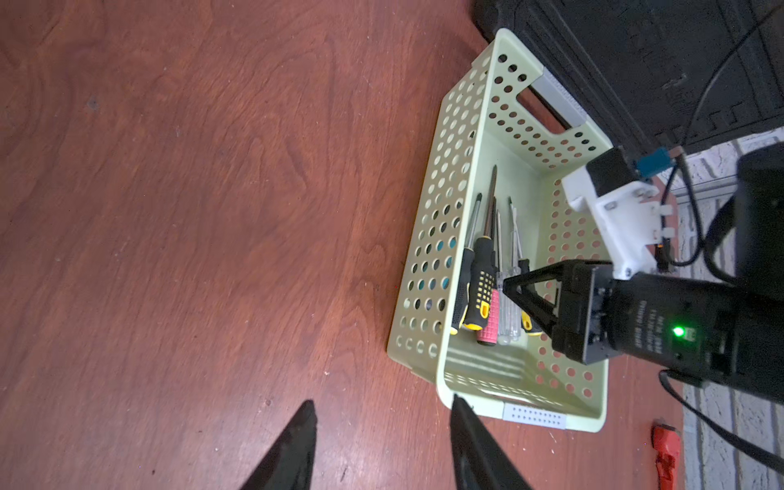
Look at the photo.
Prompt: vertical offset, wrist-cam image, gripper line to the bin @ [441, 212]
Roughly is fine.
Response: 1 centimetre up

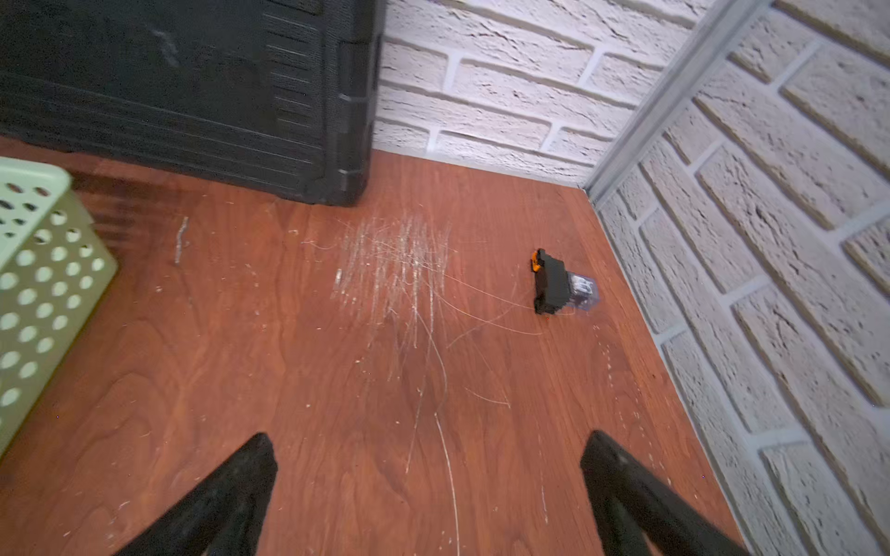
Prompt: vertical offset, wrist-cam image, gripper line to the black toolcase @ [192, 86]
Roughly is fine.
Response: 10 centimetres up

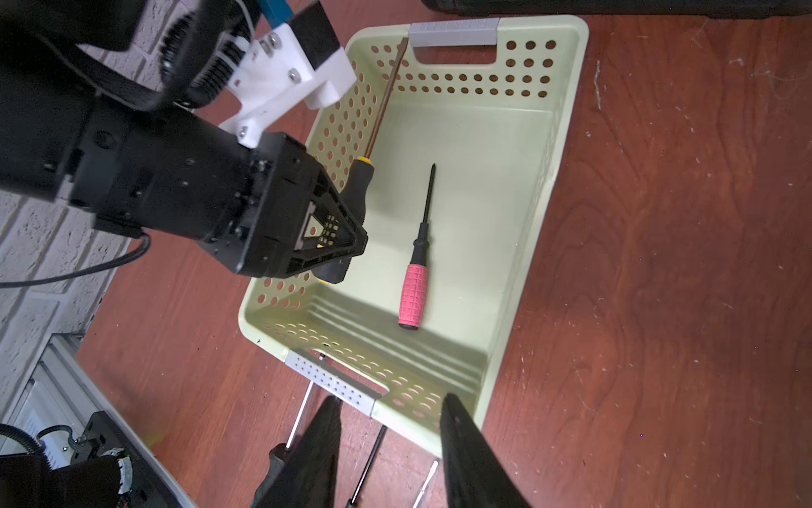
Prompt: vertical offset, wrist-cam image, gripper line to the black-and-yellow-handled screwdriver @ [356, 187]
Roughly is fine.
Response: 3 centimetres up

